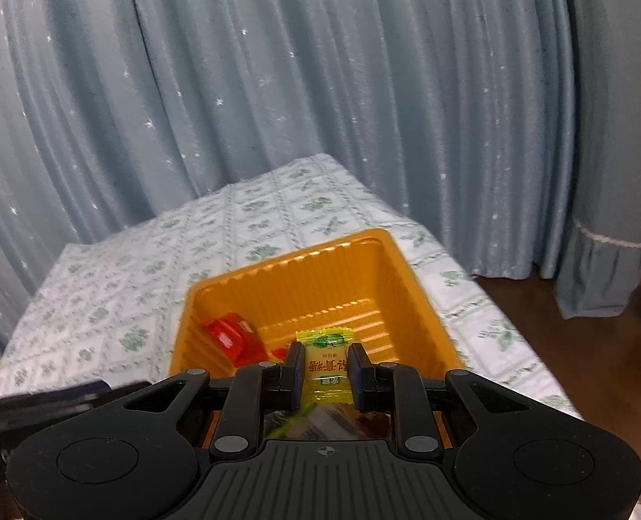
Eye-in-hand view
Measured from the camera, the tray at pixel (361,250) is 31.7 centimetres away.
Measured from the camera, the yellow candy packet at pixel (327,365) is 13.3 centimetres away.
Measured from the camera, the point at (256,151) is 78.5 centimetres away.
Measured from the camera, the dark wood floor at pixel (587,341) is 91.0 centimetres away.
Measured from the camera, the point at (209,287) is 32.0 centimetres away.
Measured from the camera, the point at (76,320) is 44.8 centimetres away.
